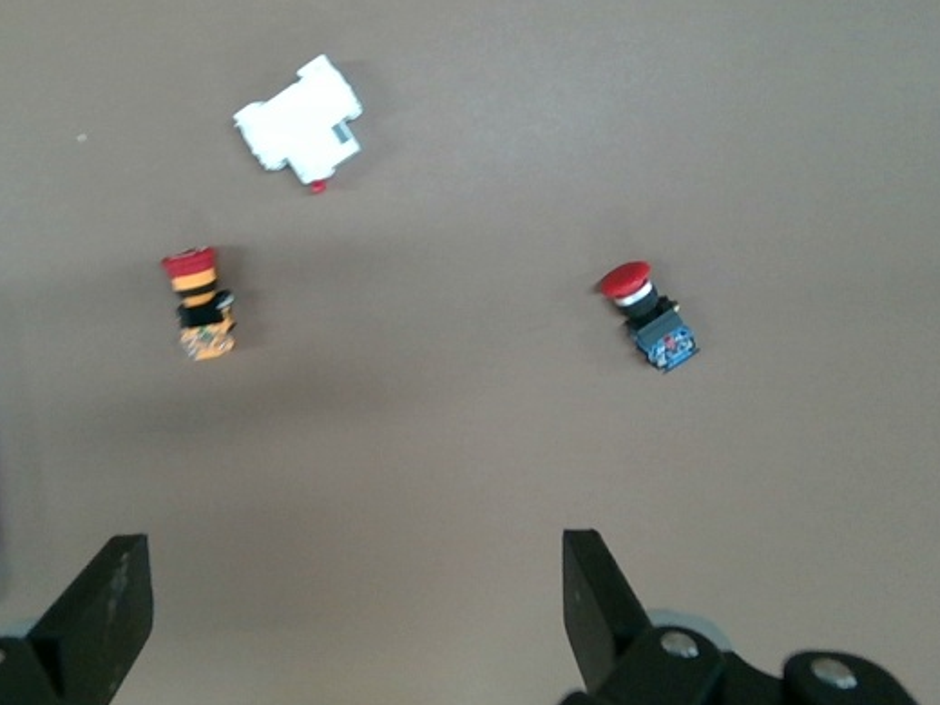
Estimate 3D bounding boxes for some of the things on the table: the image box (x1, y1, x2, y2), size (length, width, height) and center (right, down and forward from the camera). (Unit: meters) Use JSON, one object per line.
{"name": "small bottle with red cap", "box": [599, 261, 699, 372], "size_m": [0.081, 0.038, 0.029], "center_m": [0.130, -0.028, 0.529]}

